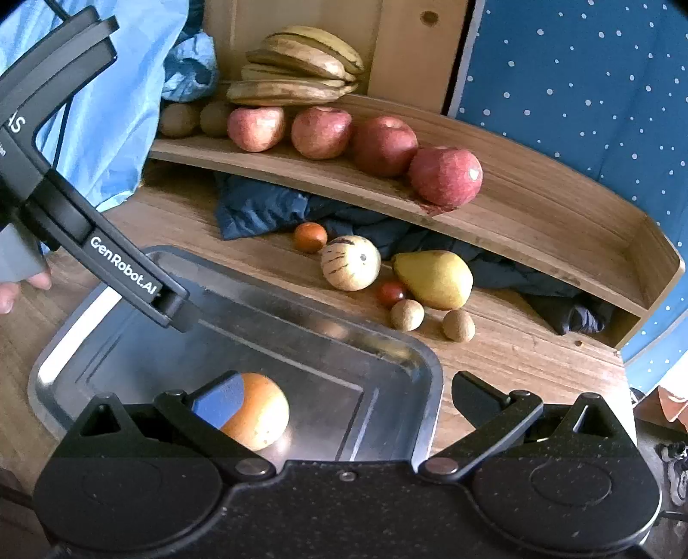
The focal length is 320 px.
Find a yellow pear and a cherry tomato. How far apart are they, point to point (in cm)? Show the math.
Yellow pear: pixel (438, 278), depth ≈ 26.0 cm
Cherry tomato: pixel (390, 292), depth ≈ 27.6 cm
Difference in the image plane ≈ 4.0 cm
Depth difference = 27.6 − 26.0 = 1.6 cm
Straight-line distance = √(difference in the image plane² + depth difference²) = √(4.0² + 1.6²) = 4.3 cm
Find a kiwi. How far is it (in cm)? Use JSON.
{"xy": [180, 119], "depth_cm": 32.9}
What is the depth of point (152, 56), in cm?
26.2
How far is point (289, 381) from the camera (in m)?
0.223
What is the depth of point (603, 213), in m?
0.290
